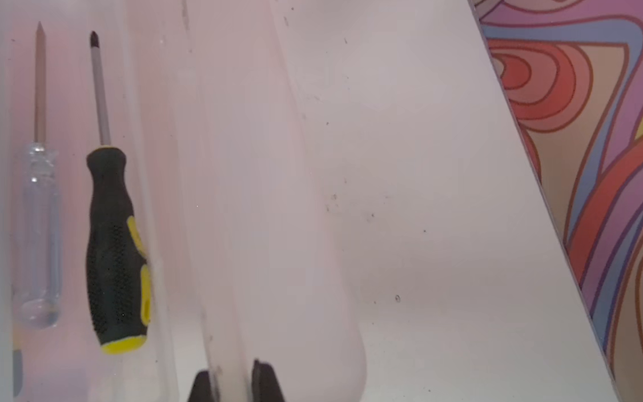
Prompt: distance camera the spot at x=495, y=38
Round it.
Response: 63 cm.

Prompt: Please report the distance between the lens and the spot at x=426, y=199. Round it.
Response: 43 cm.

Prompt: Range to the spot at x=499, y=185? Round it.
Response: 48 cm.

